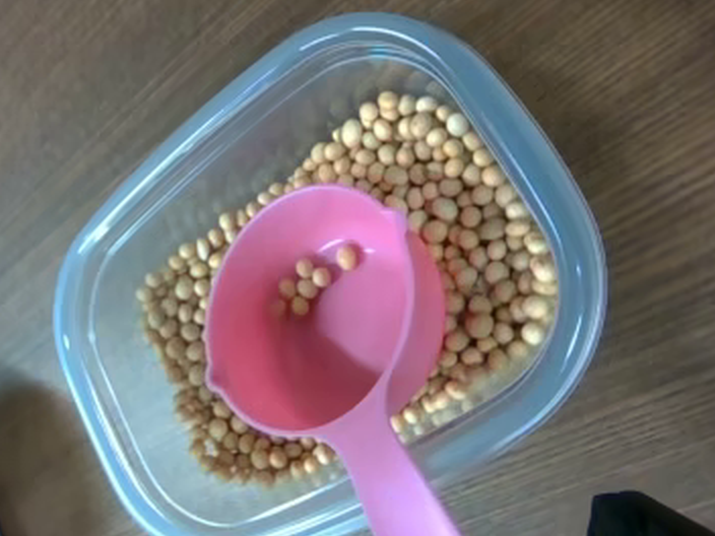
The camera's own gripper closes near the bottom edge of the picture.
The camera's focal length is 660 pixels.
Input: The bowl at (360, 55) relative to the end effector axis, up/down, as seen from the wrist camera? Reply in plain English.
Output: Around 5.3 cm up, I think.
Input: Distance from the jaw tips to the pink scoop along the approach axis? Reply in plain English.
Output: Around 10.9 cm to go.
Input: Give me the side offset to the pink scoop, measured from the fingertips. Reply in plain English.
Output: Looks like 0.8 cm to the right.
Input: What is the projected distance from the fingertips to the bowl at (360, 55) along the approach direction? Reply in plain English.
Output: 10.9 cm more.
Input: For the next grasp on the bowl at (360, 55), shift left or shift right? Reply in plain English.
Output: Should be right.
